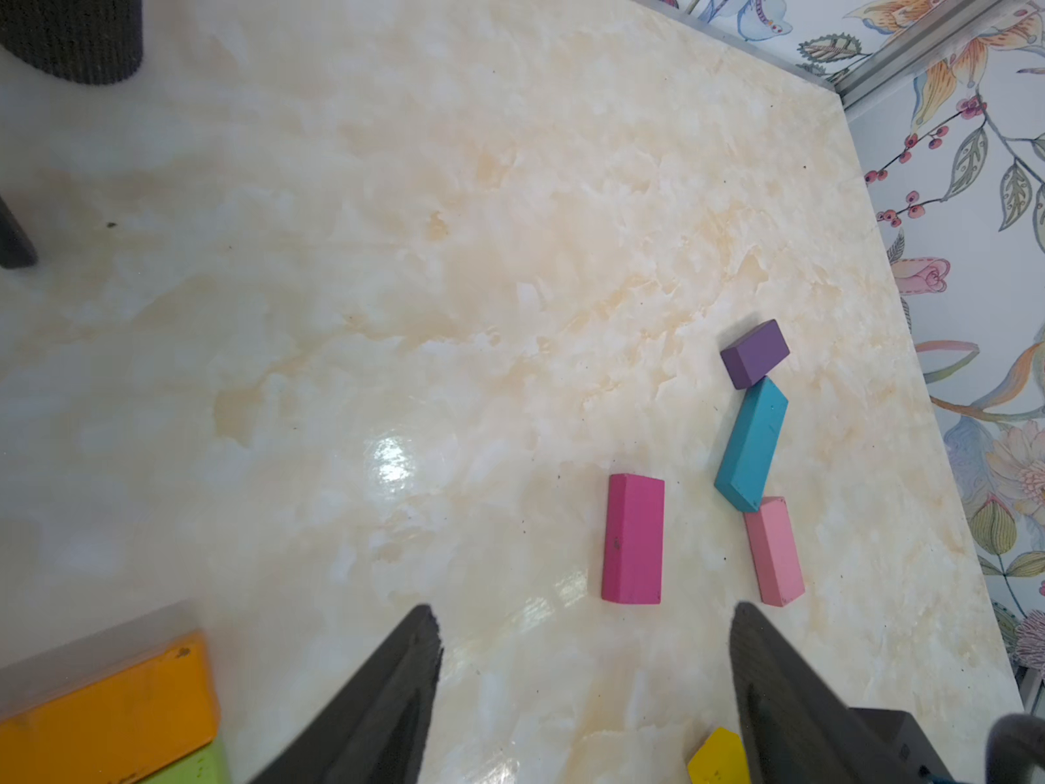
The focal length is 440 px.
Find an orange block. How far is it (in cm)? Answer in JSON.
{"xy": [120, 728], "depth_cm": 12.1}
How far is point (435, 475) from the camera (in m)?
0.194
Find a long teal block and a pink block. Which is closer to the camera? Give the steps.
Long teal block: pixel (756, 431), depth ~ 30.0 cm
Pink block: pixel (634, 507), depth ~ 23.2 cm
Compare the depths: 23.2 < 30.0
Answer: pink block
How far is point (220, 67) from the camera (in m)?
0.179
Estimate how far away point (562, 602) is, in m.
0.216
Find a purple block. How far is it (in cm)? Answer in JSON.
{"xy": [760, 349], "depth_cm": 32.3}
